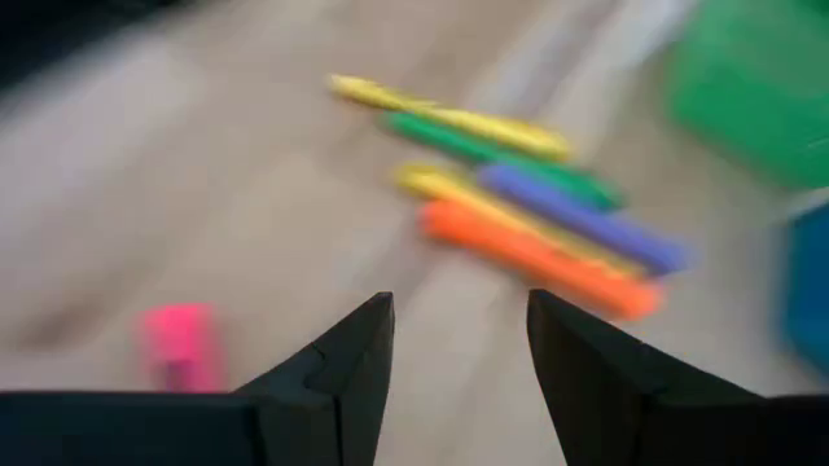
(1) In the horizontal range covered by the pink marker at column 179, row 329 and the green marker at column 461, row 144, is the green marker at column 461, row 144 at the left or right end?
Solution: right
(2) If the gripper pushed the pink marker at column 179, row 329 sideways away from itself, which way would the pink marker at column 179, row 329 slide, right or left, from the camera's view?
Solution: left
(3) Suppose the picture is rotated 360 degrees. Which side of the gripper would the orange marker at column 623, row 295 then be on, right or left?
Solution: right
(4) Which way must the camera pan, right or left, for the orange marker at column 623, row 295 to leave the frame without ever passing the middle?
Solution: left
